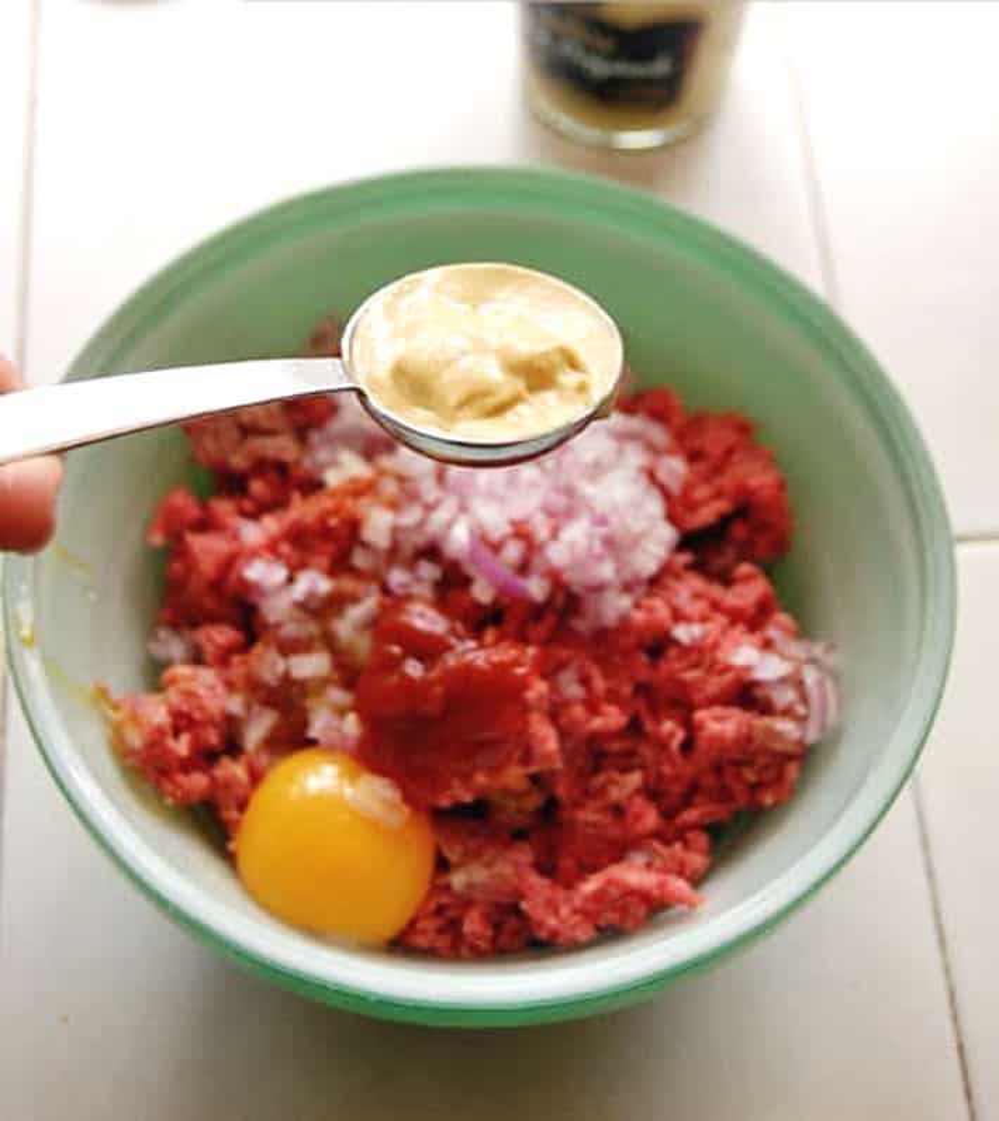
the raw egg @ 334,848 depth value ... 44.8 centimeters
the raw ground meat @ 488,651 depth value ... 46.0 centimeters
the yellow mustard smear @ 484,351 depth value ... 43.2 centimeters
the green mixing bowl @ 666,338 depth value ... 50.6 centimeters
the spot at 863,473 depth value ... 47.1 centimeters
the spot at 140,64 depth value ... 59.7 centimeters
